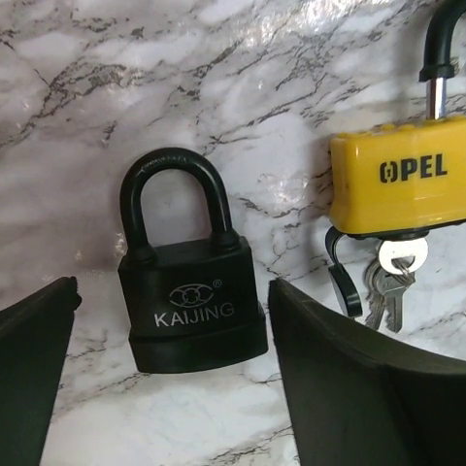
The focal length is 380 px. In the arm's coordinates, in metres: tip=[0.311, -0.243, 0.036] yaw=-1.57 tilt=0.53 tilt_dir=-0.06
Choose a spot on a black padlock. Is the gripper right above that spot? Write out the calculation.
Black padlock: pixel (197, 317)
Going straight down, the gripper lands at: (171, 285)
Gap right in the picture ~ 0.010 m
Gap up in the picture ~ -0.012 m
Picture right, in the arm's axes = (cos(yaw), sin(yaw)) = (cos(-1.57), sin(-1.57)) = (0.001, -1.000)
Picture up, in the arm's axes = (-sin(yaw), cos(yaw)) = (1.000, 0.001)
Move = gap right * picture right + gap up * picture up = 0.010 * (0.001, -1.000) + (-0.012) * (1.000, 0.001) = (-0.012, -0.010) m
New position = tip + move = (0.311, -0.243) + (-0.012, -0.010) = (0.299, -0.253) m
Length of the move = sqrt((-0.012)**2 + (-0.010)**2) = 0.016 m
Lined up (within 0.02 m)? 0.016 < 0.02, so yes
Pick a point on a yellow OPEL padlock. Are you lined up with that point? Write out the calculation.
Yellow OPEL padlock: pixel (402, 177)
Going straight down, the gripper lands at: (171, 285)
Gap right in the picture ~ 0.080 m
Gap up in the picture ~ 0.044 m
Picture right, in the arm's axes = (cos(yaw), sin(yaw)) = (cos(-1.57), sin(-1.57)) = (0.001, -1.000)
Picture up, in the arm's axes = (-sin(yaw), cos(yaw)) = (1.000, 0.001)
Move = gap right * picture right + gap up * picture up = 0.080 * (0.001, -1.000) + 0.044 * (1.000, 0.001) = (0.044, -0.080) m
New position = tip + move = (0.311, -0.243) + (0.044, -0.080) = (0.355, -0.323) m
Length of the move = sqrt(0.044**2 + (-0.080)**2) = 0.091 m
Lined up (within 0.02 m)? 0.091 >= 0.02, so no
